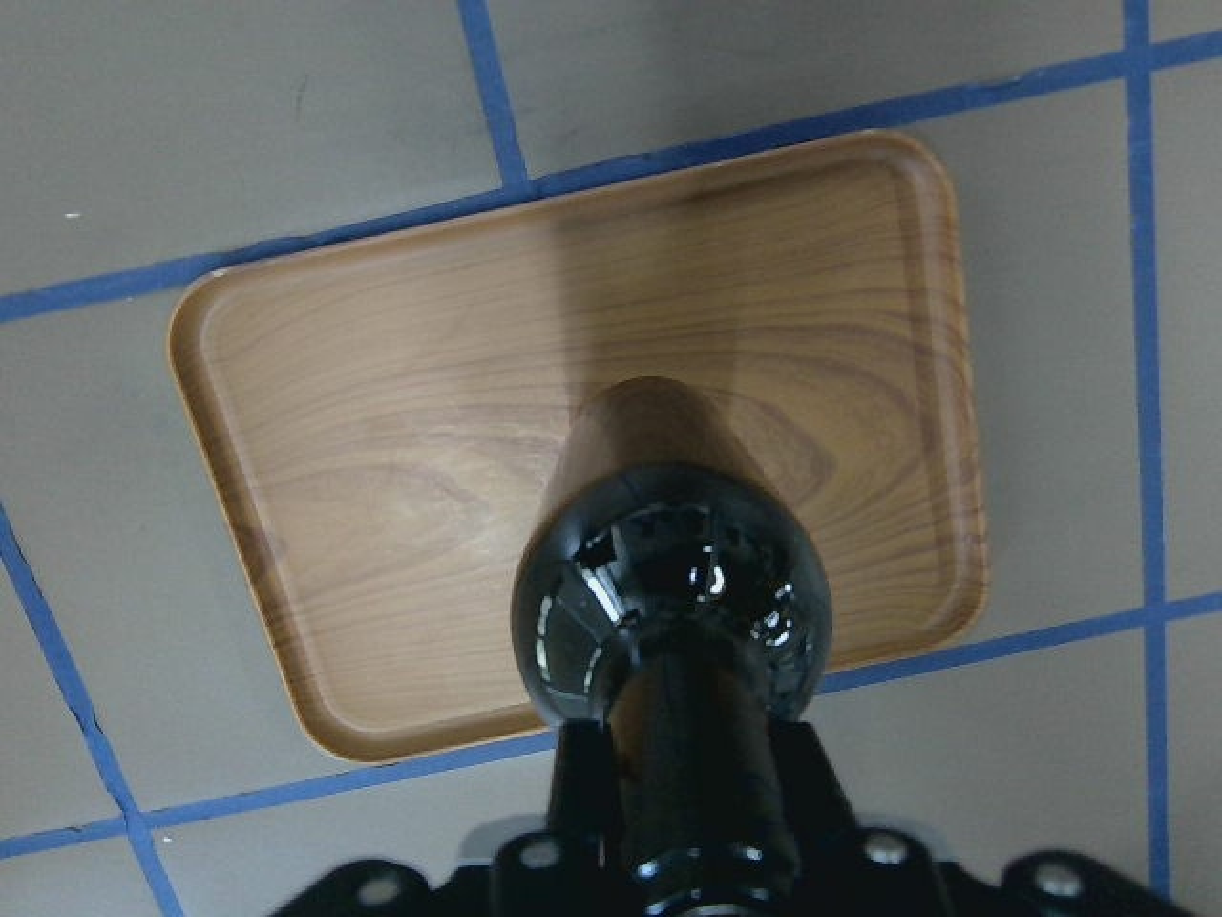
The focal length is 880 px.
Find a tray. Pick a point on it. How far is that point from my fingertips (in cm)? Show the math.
Where the fingertips would meet: pixel (684, 778), depth ≈ 16.0 cm
Tray: pixel (382, 480), depth ≈ 37.0 cm
Ahead = object depth - fingertip depth = 37.0 - 16.0 = 21.0 cm
Right of the fingertips ≈ -11.1 cm
Down from the fingertips ≈ -4.9 cm
Straight-line distance = √(ahead² + right² + down²) = √(21.0² + (-11.1)² + (-4.9)²) = 24.3 cm
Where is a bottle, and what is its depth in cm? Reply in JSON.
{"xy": [669, 593], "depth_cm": 17.7}
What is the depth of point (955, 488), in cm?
38.3
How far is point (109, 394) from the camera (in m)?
0.355
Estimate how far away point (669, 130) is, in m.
0.337
